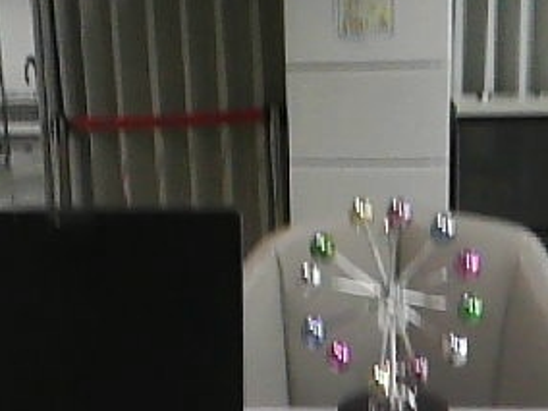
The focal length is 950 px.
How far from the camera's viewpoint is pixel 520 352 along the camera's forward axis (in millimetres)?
991

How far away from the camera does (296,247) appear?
3.631 feet

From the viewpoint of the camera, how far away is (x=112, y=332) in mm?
870

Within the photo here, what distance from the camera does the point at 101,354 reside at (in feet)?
2.861

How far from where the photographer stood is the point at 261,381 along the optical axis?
103.2cm

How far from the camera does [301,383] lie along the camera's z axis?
106.4 cm

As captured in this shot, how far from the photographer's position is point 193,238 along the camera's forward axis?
860mm

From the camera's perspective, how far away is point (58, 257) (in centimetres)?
87.6
